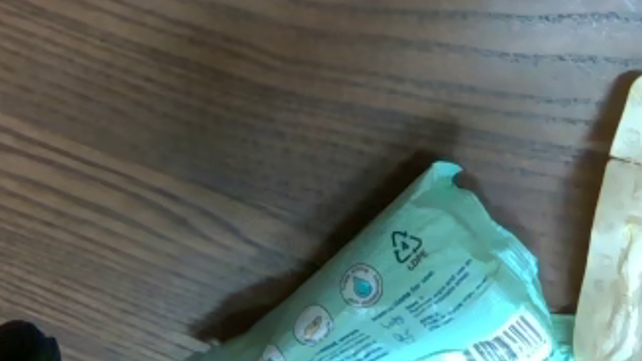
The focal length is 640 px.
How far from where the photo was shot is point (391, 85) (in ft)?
0.657

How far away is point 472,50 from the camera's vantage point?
19.3 centimetres

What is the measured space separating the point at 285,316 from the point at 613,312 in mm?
96

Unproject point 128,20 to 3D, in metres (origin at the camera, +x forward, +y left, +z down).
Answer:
(0.208, 0.063, -0.052)

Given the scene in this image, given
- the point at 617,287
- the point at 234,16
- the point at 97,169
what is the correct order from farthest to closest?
the point at 97,169 → the point at 234,16 → the point at 617,287

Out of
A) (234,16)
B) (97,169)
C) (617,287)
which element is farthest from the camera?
(97,169)

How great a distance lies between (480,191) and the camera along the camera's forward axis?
0.205 meters

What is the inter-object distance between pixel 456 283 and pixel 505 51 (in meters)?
0.072

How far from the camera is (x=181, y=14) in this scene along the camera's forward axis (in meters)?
0.204

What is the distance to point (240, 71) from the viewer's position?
0.207 m

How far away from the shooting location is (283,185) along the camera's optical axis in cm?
21.5

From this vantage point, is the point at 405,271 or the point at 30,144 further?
the point at 30,144

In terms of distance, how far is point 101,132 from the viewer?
0.721 feet

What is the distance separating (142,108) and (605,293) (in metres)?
0.157

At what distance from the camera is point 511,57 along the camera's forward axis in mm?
192

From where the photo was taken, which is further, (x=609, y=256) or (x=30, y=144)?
(x=30, y=144)

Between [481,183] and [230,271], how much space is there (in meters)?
0.091

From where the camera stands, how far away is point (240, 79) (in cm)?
20.7

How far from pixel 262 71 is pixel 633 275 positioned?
0.127 metres

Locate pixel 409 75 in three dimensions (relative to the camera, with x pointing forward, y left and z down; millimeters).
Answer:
(198, -28, -33)

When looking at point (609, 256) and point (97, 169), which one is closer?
point (609, 256)

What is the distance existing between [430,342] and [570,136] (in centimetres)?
7.7

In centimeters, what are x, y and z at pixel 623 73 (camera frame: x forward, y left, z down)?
(18.8, -9.2, -3.3)
